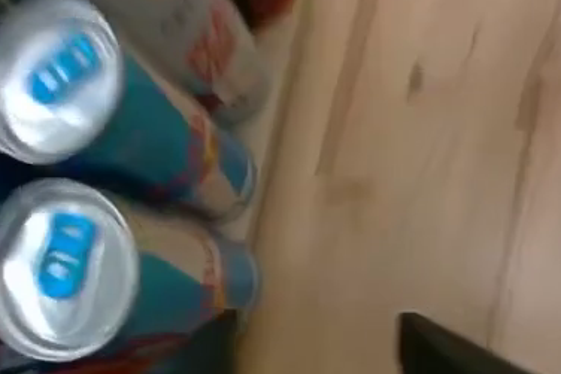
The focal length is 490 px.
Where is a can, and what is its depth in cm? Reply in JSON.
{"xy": [78, 108], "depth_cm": 14.4}
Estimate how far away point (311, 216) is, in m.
0.308
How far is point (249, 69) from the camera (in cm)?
23.8
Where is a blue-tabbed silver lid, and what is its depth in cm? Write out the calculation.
Position in the image: (57, 262)
Endpoints: (18, 352), (99, 192)
Size in pixels = √((99 - 18)² + (352 - 192)²) = 179 px
Actual size ≈ 5.4 cm
Depth = focal length · actual size / size in pixels = 490 · 5.4 / 179 = 14.8 cm
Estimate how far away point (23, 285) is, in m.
0.144
